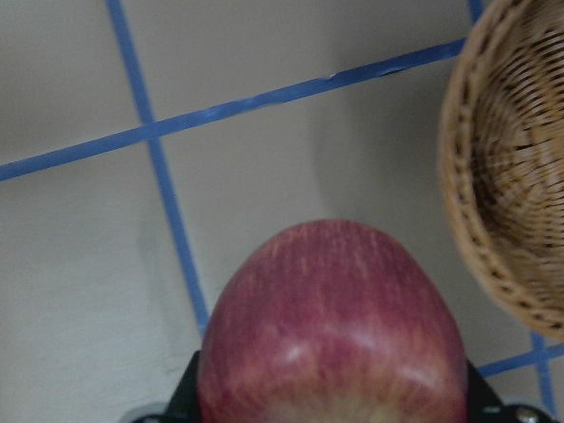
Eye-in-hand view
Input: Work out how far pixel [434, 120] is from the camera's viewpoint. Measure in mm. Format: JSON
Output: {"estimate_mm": 304}
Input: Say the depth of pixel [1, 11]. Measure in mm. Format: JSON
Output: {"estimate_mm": 285}
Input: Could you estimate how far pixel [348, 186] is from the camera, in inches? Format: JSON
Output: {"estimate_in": 12.2}
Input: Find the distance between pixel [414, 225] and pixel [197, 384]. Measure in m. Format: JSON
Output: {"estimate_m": 0.227}
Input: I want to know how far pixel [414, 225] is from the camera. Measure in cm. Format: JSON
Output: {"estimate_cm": 31.4}
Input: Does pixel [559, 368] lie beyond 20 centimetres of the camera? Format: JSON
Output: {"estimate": true}
